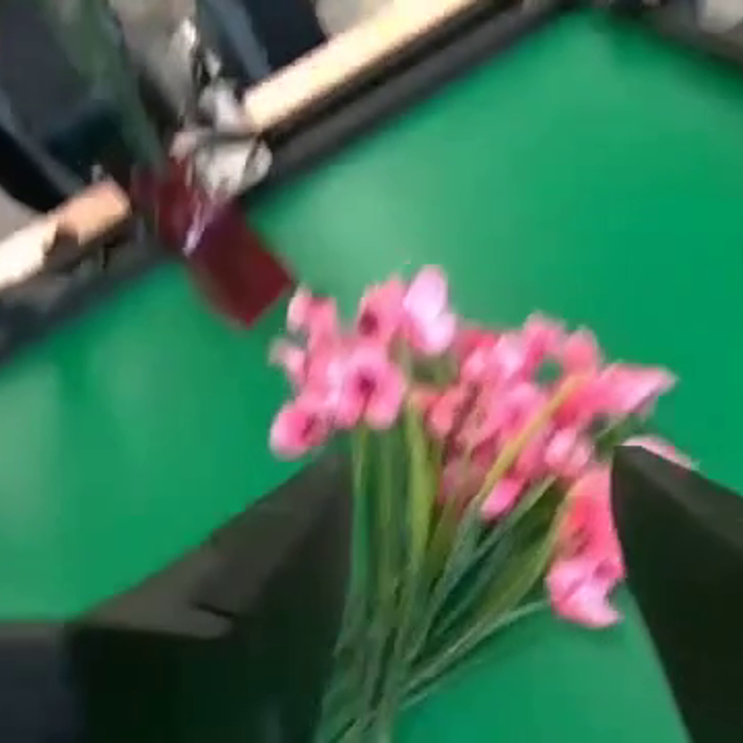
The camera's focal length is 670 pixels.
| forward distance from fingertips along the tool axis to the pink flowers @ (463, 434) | 16.3 cm. |
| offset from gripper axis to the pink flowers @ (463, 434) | Right: 1.3 cm, then down: 7.2 cm. |
